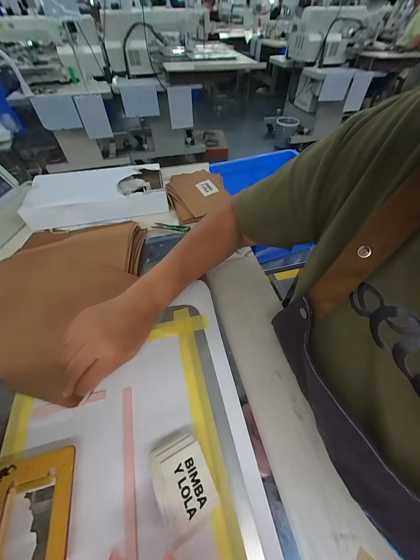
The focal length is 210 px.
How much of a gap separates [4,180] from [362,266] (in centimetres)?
69.3

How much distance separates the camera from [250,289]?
15.37 inches

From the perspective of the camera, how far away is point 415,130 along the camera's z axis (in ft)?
0.53

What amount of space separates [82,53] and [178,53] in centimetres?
80.7

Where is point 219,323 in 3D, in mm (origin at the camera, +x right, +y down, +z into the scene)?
(15, 68, 334)

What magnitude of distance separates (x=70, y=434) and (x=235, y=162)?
0.84 m

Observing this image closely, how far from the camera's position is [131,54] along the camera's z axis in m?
1.81

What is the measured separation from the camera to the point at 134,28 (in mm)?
1750

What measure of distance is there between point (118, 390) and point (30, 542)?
5.31 inches

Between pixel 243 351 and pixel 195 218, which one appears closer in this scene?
pixel 243 351

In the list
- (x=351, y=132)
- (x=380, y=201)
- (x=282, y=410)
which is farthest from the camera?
(x=282, y=410)

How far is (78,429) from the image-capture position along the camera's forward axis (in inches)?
9.80

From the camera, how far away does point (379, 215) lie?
0.18 metres

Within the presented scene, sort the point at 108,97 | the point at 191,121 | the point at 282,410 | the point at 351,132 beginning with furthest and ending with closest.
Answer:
the point at 191,121, the point at 108,97, the point at 282,410, the point at 351,132

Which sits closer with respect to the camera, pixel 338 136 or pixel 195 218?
pixel 338 136

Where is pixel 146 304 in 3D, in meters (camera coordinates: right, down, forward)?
(-0.083, 0.032, 0.282)

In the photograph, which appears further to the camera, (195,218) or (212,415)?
(195,218)

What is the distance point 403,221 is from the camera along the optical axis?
16.7cm

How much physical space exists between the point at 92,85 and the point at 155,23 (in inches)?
30.11

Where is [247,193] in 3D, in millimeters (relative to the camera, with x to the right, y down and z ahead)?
(58, -135, 334)

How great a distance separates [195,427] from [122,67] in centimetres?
280.5

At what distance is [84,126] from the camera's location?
1880 millimetres

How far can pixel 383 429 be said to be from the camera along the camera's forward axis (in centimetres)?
16.7
